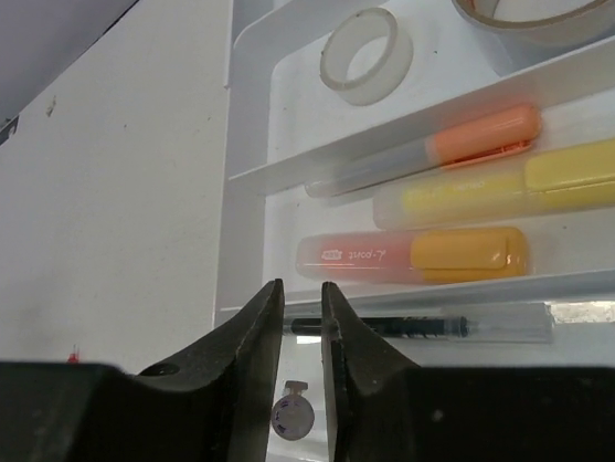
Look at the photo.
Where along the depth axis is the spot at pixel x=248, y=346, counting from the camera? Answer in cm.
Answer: 9.7 cm
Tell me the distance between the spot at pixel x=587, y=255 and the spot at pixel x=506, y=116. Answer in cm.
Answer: 6.3 cm
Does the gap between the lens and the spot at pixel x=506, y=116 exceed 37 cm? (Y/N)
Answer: N
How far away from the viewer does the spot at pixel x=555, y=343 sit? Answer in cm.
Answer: 16.1 cm
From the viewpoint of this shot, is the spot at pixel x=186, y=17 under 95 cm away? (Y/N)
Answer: Y
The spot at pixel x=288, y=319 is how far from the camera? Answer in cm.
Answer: 24.2 cm
